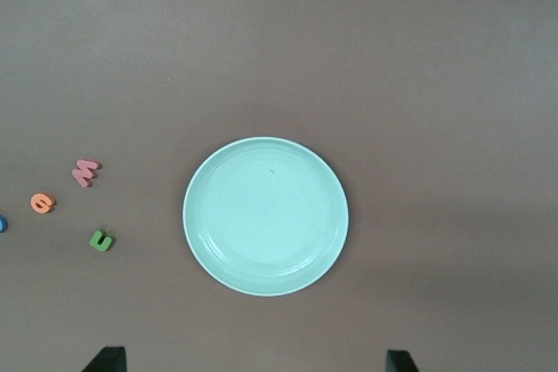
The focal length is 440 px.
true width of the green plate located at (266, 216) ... 20 cm
